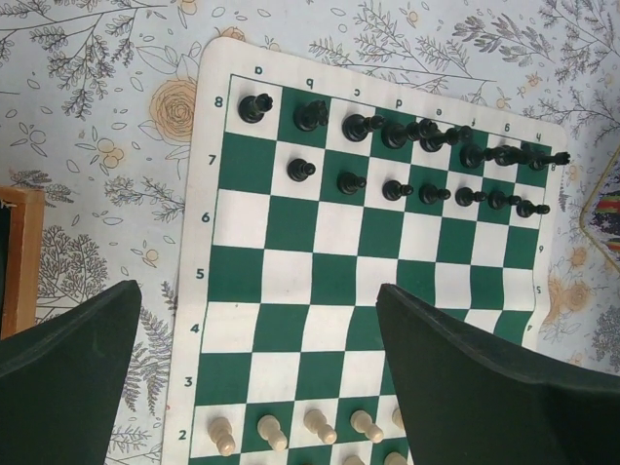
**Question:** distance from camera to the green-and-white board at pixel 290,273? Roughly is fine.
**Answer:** 296 mm

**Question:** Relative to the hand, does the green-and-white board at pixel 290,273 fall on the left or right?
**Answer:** Right

